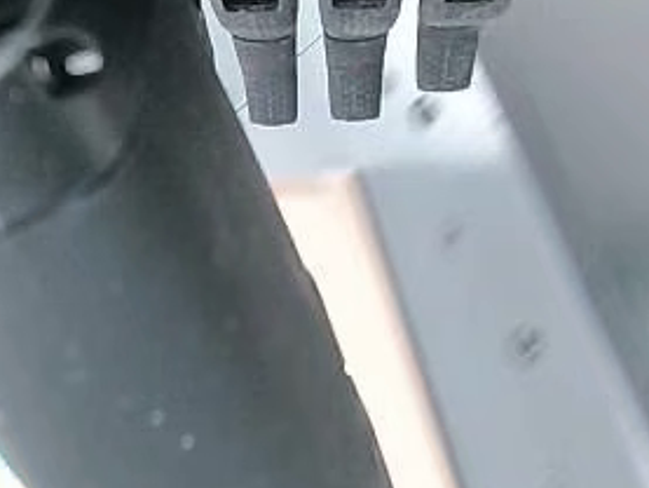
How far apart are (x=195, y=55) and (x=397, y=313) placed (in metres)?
0.23

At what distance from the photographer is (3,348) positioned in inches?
2.48

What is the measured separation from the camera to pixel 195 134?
0.214ft

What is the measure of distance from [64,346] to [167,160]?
20mm

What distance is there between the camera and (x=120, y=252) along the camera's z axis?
6.1 cm

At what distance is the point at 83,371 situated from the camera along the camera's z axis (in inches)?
2.61

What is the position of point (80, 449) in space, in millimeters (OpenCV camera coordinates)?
(-25, 21, 71)

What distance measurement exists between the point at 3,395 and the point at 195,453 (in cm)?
2.1

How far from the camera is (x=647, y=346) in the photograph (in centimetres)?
31.6

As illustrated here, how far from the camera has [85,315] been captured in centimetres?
6.3

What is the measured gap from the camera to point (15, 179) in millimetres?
55

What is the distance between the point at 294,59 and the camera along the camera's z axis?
5.45 inches

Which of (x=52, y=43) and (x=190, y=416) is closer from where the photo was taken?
(x=52, y=43)

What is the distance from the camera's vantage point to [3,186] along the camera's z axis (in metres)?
0.05

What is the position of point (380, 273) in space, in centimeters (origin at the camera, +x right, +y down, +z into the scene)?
(2.1, 1.2, 29.3)

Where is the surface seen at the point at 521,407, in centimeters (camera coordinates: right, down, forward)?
(6.7, 5.6, 25.7)

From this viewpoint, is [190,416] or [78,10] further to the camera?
[190,416]

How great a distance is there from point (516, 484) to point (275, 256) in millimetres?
216
